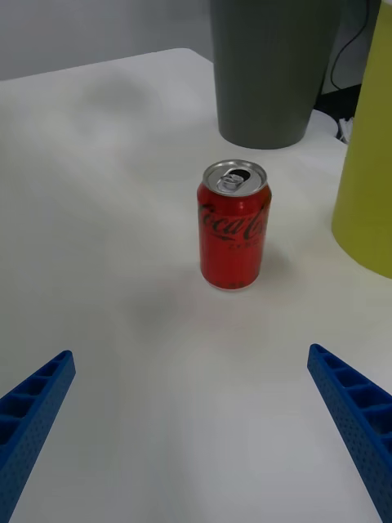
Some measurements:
How long is the can at pixel <233, 225>, measured along its longest visible side, in millimetres? Answer in JSON.
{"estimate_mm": 130}
Hey, how wide's the can at pixel <233, 225>, in millimetres? Answer in JSON.
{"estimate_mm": 61}
What distance separates the can at pixel <233, 225> from the camera, in millimetres? Answer in JSON.
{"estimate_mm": 271}
